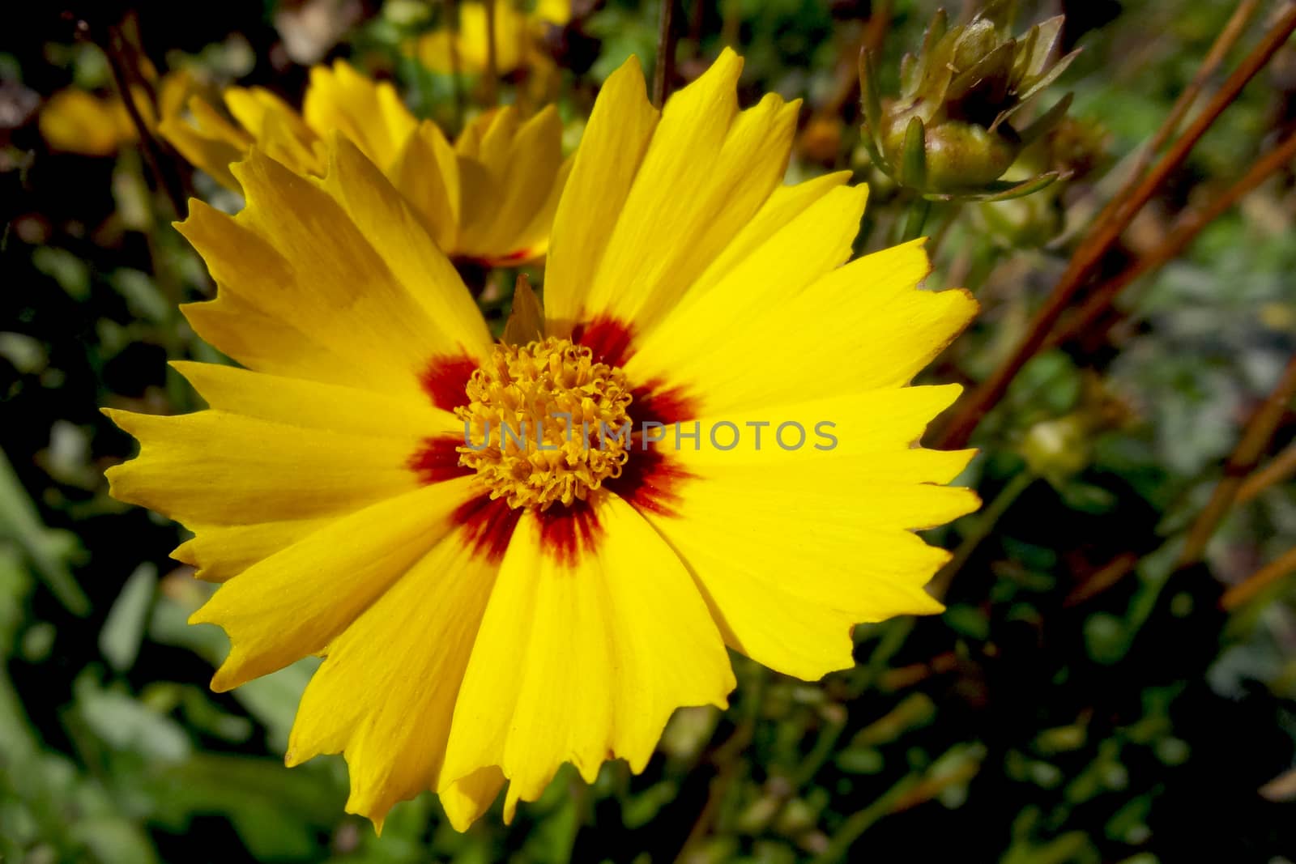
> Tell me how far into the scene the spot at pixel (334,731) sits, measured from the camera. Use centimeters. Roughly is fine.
About 8 cm.
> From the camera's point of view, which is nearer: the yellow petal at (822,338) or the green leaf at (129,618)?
The yellow petal.
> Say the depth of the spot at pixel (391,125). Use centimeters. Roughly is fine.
About 10 cm.
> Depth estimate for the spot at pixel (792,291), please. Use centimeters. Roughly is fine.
About 8 cm.
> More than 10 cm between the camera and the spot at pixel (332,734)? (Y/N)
N.
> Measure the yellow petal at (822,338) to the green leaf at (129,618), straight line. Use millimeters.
About 91 mm.
